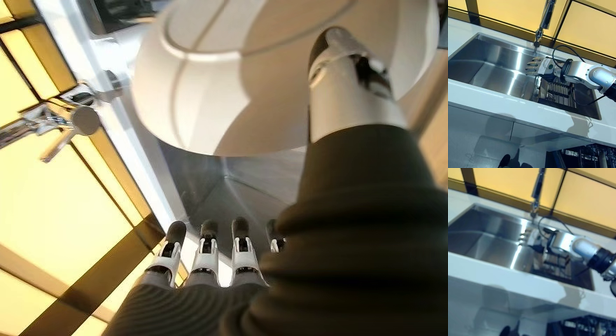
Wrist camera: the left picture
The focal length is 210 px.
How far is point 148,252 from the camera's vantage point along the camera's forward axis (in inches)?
25.00
